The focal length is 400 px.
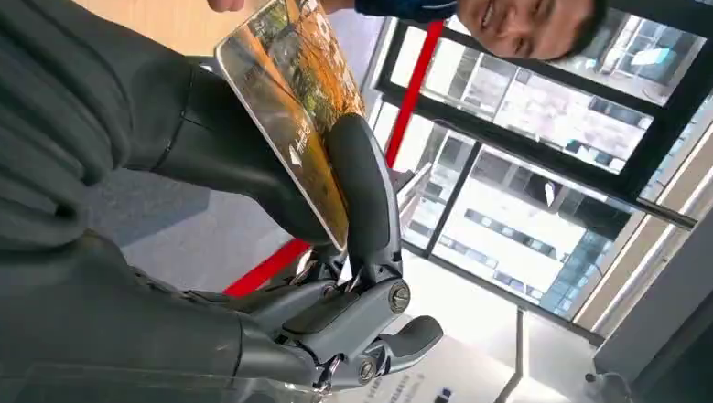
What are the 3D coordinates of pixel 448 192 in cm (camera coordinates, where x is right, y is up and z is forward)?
(101.0, 10.0, 428.9)

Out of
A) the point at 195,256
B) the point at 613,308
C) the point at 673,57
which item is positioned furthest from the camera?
the point at 613,308

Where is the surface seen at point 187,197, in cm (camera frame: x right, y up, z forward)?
(-93.0, 2.0, 220.8)

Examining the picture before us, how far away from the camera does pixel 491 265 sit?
4.264 m

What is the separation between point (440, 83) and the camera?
3958 mm

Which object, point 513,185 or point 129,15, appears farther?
point 513,185

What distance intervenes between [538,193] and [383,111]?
1839 mm

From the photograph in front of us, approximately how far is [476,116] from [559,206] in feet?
4.009

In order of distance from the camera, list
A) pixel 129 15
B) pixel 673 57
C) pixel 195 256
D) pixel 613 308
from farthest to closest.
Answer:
1. pixel 613 308
2. pixel 673 57
3. pixel 195 256
4. pixel 129 15

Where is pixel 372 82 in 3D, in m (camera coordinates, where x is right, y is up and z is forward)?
(0.171, 1.215, 4.032)

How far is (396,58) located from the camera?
4095 millimetres

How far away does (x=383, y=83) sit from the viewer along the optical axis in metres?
4.219

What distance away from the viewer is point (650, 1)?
3132 millimetres

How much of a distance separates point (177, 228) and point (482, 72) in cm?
292.0

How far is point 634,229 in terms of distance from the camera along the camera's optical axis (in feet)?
11.785

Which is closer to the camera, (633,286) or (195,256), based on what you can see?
(195,256)

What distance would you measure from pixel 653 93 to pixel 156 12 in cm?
395.1

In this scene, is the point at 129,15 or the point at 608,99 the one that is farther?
the point at 608,99

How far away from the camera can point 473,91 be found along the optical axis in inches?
145.93

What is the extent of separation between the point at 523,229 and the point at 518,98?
135.1 cm

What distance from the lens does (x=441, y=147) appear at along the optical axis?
165.80 inches

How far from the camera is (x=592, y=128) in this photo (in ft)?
11.052

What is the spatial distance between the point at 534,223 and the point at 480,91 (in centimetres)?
144.5
